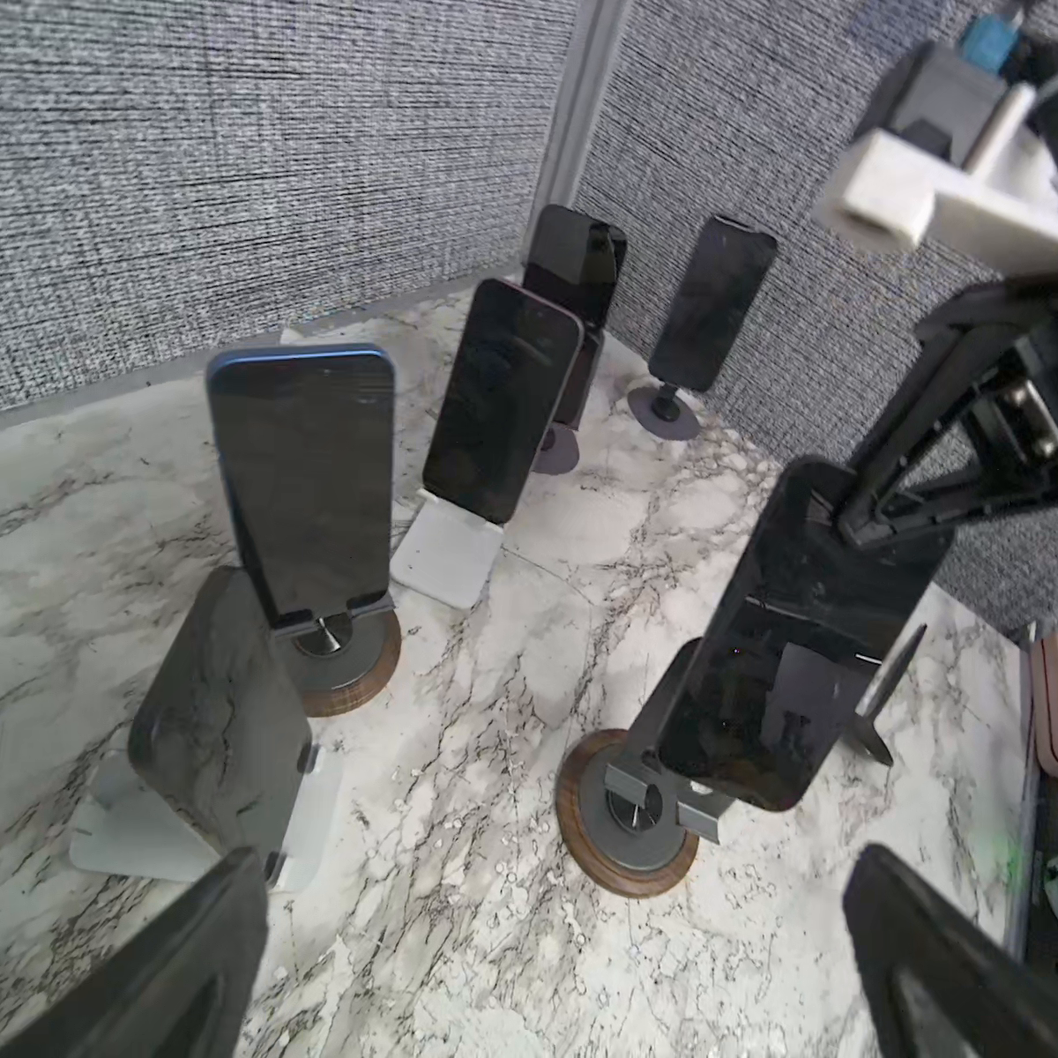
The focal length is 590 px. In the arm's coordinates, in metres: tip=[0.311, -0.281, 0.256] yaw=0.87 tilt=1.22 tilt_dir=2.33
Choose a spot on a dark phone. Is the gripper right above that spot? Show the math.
Dark phone: at (814, 607)
Spot straight below the gripper: (387, 1042)
Error right in the picture: about 0.132 m
Error up in the picture: about 0.120 m
Picture right, in the arm's axes = (cos(yaw), sin(yaw)) = (cos(0.87), sin(0.87)) = (0.645, 0.764)
Picture up, in the arm's axes = (-sin(yaw), cos(yaw)) = (-0.764, 0.645)
Move = error right * picture right + error up * picture up = 0.132 * (0.645, 0.764) + 0.120 * (-0.764, 0.645) = (-0.007, 0.178) m
Goal = tip + move = (0.311, -0.281) + (-0.007, 0.178) = (0.304, -0.103) m
Distance to move = sqrt((-0.007)^2 + 0.178^2) = 0.178 m
Lined up (within 0.02 m)? 0.178 >= 0.02, so no
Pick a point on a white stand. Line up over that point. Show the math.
White stand: at (443, 556)
Spot straight below the gripper: (387, 1042)
Error right in the picture: about -0.007 m, after correcting for the viewing angle (in raw pixels, the point is right of the landing spot)
Error up in the picture: about 0.261 m
Picture right, in the arm's axes = (cos(yaw), sin(yaw)) = (cos(0.87), sin(0.87)) = (0.645, 0.764)
Picture up, in the arm's axes = (-sin(yaw), cos(yaw)) = (-0.764, 0.645)
Move = error right * picture right + error up * picture up = -0.007 * (0.645, 0.764) + 0.261 * (-0.764, 0.645) = (-0.204, 0.163) m
Goal = tip + move = (0.311, -0.281) + (-0.204, 0.163) = (0.107, -0.118) m
Distance to move = sqrt((-0.204)^2 + 0.163^2) = 0.261 m
Lined up to begin with (within 0.02 m)? 0.261 >= 0.02, so no
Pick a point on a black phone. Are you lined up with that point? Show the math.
Black phone: at (302, 406)
Spot straight below the gripper: (387, 1042)
Error right in the picture: about -0.084 m
Error up in the picture: about 0.176 m
Picture right, in the arm's axes = (cos(yaw), sin(yaw)) = (cos(0.87), sin(0.87)) = (0.645, 0.764)
Picture up, in the arm's axes = (-sin(yaw), cos(yaw)) = (-0.764, 0.645)
Move = error right * picture right + error up * picture up = -0.084 * (0.645, 0.764) + 0.176 * (-0.764, 0.645) = (-0.189, 0.049) m
Goal = tip + move = (0.311, -0.281) + (-0.189, 0.049) = (0.122, -0.232) m
Distance to move = sqrt((-0.189)^2 + 0.049^2) = 0.195 m
Lined up (within 0.02 m)? 0.195 >= 0.02, so no
